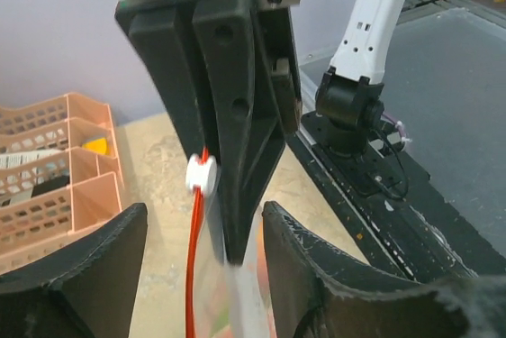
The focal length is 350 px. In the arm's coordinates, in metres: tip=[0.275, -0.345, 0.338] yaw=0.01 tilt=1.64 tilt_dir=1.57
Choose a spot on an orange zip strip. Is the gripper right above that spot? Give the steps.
Orange zip strip: at (202, 206)
Where the gripper would land: (215, 246)
Gap right in the image ≈ -0.003 m
Gap up in the image ≈ 0.007 m
Image right, in the arm's axes = (cos(yaw), sin(yaw)) = (cos(0.01), sin(0.01)) = (1.000, 0.010)
Image up, in the arm's axes = (-sin(yaw), cos(yaw)) = (-0.010, 1.000)
Move = gap right × image right + gap up × image up = -0.003 × (1.000, 0.010) + 0.007 × (-0.010, 1.000) = (-0.003, 0.007) m
New position = tip + move = (0.275, -0.345) + (-0.003, 0.007) = (0.272, -0.338) m
Length of the move = √((-0.003)² + 0.007²) = 0.008 m
Lined up (within 0.02 m)? 0.008 < 0.02, so yes
